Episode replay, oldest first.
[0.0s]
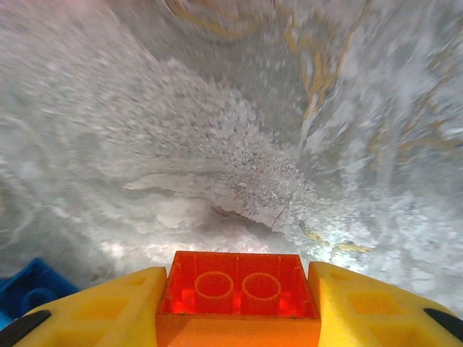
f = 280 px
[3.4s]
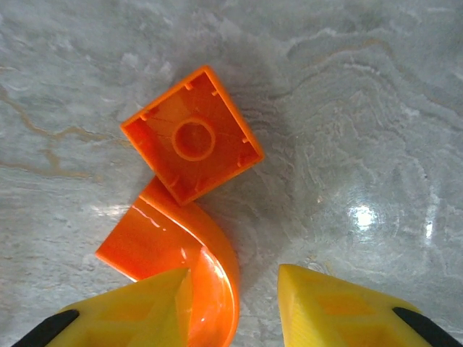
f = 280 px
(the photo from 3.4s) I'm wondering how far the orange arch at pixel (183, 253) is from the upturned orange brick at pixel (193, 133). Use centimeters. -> About 4.5 cm.
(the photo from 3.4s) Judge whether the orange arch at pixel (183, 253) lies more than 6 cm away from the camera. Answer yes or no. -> Yes.
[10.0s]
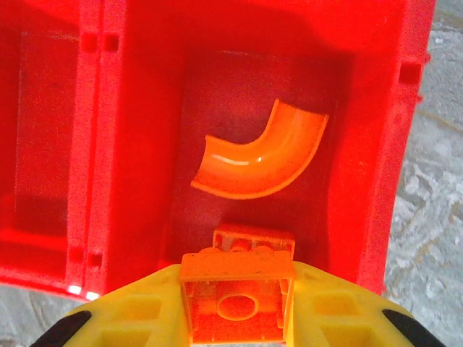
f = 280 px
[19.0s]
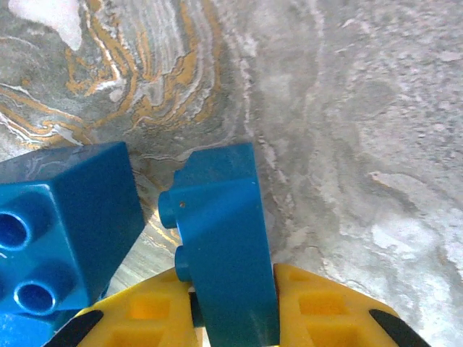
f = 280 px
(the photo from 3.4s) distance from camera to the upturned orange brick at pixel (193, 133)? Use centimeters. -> About 9.1 cm.
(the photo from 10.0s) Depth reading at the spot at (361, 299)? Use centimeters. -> About 6.7 cm.
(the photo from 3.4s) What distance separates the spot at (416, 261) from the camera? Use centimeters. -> About 11.1 cm.
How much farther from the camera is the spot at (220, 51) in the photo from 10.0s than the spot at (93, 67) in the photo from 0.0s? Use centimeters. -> 6.2 cm.
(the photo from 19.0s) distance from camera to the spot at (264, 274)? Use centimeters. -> About 6.8 cm.
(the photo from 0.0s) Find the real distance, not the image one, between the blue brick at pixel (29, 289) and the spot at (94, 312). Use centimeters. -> About 7.9 cm.
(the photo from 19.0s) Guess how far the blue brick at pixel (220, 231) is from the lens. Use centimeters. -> About 6.5 cm.
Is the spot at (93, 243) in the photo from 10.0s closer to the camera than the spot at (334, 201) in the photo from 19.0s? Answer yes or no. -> No.
